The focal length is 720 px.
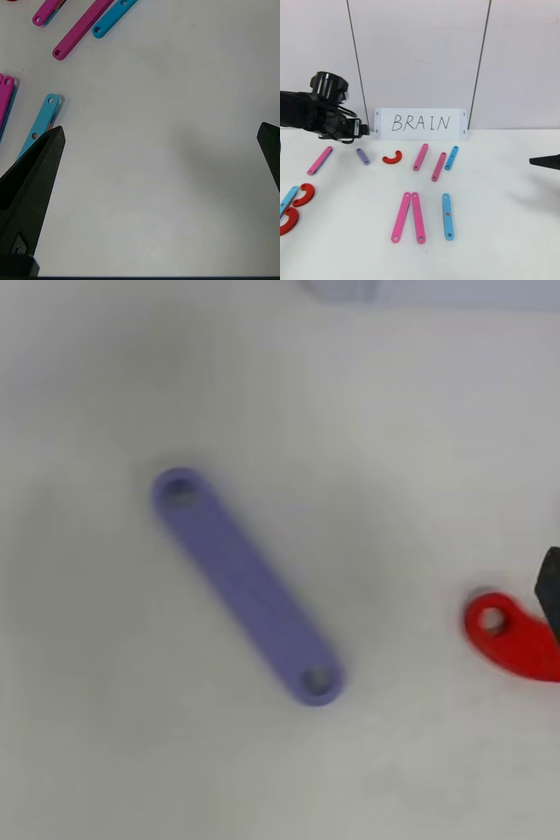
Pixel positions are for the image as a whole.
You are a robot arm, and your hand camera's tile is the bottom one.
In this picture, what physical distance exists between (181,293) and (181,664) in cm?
12.4

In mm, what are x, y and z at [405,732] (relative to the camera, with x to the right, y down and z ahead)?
(39, 55, 230)

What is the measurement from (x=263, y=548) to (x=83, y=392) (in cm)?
7.9

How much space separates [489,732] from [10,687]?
0.153 m

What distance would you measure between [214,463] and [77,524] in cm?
4.9

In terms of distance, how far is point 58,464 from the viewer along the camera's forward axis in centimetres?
23.0

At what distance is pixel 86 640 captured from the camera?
0.222m

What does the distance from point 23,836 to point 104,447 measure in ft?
0.413

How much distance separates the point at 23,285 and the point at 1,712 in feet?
0.467

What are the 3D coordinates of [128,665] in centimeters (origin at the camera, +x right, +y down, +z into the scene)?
(-4.8, 3.3, 22.3)

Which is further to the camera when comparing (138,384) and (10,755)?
(138,384)

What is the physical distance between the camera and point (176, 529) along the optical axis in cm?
22.5

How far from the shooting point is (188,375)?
9.47 inches

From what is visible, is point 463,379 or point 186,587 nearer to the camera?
point 186,587

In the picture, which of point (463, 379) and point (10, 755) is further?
point (463, 379)

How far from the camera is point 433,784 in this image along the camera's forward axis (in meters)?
0.229

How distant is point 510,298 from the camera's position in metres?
0.258

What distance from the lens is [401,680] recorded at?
0.233 metres

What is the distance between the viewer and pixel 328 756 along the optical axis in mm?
226

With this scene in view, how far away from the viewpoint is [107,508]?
230 millimetres

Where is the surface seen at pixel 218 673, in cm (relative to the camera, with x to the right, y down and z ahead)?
(-2.0, 3.6, 22.6)
